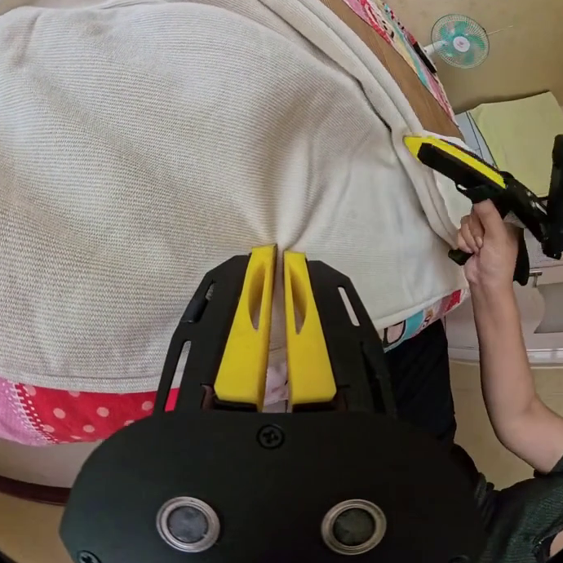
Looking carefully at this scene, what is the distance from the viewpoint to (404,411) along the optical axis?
0.526 metres

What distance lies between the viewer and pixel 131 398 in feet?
0.431

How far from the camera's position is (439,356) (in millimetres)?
610

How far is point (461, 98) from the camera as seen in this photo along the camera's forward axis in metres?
1.285

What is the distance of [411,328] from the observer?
356 mm

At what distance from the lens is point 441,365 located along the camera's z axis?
23.58 inches

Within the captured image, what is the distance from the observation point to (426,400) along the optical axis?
1.784 feet
